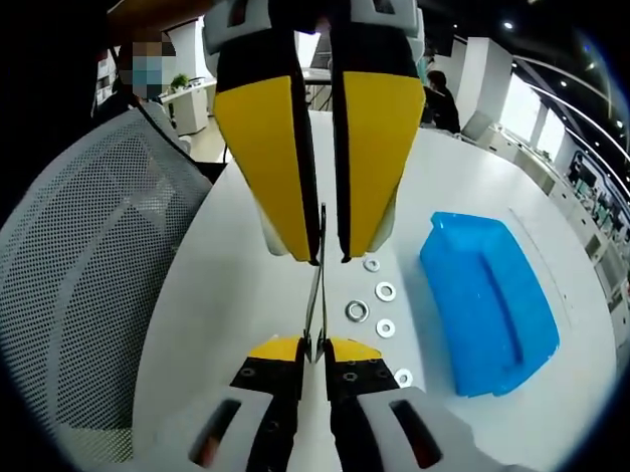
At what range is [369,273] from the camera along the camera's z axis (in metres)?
0.188

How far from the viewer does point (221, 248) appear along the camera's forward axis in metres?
0.196

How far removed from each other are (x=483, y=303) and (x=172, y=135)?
0.410m

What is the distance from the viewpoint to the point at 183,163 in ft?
0.745

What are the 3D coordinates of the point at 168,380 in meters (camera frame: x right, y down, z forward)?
(-0.110, 0.106, 0.102)

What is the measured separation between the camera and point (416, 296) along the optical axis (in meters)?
0.171

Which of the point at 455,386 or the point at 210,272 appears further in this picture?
the point at 210,272

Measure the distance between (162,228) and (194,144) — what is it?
108.78 inches

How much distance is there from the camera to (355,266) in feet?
0.631

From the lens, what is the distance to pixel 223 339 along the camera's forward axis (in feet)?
0.442

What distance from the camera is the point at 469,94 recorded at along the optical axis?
94.33 inches

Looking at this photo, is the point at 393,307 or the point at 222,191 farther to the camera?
the point at 222,191

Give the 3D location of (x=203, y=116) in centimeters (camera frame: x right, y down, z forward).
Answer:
(-175.2, -188.2, 262.6)

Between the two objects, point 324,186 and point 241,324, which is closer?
point 241,324

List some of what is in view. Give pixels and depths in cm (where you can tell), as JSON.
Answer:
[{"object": "washers", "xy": [385, 290], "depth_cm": 17.6}, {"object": "table", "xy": [245, 329], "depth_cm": 14.3}, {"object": "tweezers", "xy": [317, 298]}, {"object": "blue container", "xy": [487, 298], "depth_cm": 16.5}]

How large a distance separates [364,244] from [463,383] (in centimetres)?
15.6

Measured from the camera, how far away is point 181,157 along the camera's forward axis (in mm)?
223

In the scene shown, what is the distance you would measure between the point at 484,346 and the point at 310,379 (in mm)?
160
